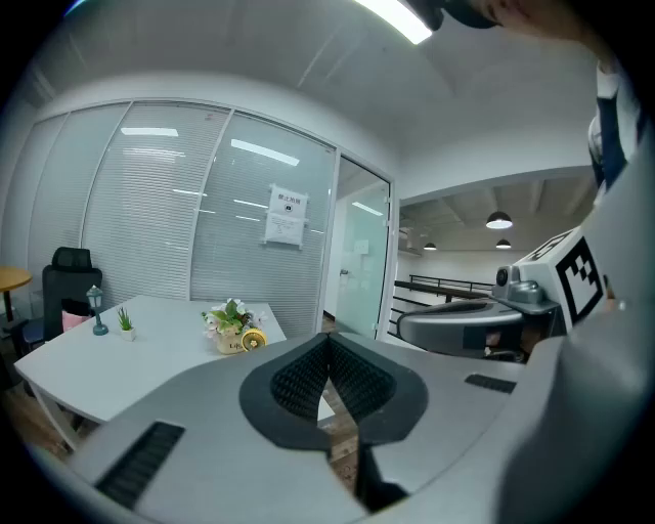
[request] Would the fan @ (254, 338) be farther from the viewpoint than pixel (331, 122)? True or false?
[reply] False.
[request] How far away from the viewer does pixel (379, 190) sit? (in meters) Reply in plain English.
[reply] The distance between the lens and pixel (379, 190) is 2.15 metres.
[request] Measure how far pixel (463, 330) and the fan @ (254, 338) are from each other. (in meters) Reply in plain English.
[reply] A straight line from pixel (463, 330) to the fan @ (254, 338) would be 0.49 metres long.
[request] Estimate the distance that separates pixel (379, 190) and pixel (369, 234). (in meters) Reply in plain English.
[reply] Pixel (379, 190) and pixel (369, 234) are 0.69 metres apart.
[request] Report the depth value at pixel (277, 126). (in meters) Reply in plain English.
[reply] In camera coordinates, pixel (277, 126) has a depth of 1.14 metres.
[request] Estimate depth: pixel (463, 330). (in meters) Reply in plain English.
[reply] Pixel (463, 330) appears at a camera distance of 0.08 metres.
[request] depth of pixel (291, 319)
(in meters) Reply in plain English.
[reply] In camera coordinates, pixel (291, 319) has a depth of 1.28 metres.
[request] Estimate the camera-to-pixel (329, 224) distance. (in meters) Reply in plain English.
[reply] Pixel (329, 224) has a depth from the camera of 1.44 metres.
